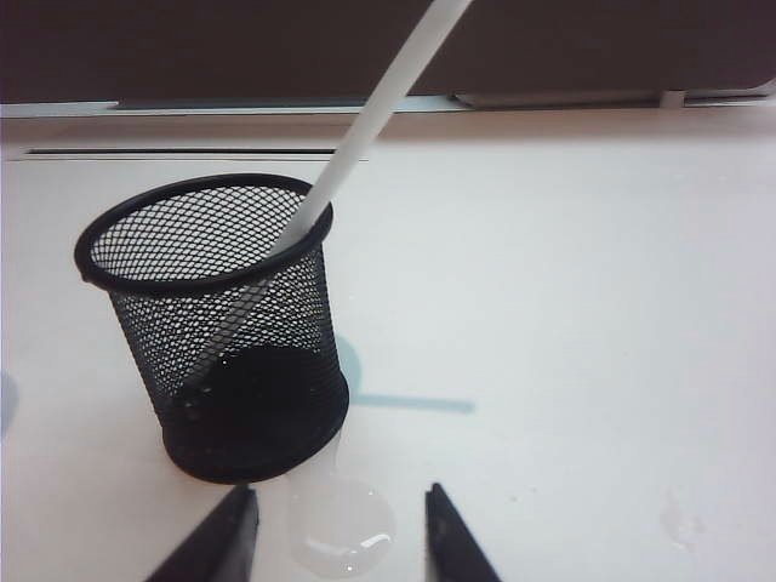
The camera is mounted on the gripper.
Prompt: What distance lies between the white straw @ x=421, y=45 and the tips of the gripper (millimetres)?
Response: 110mm.

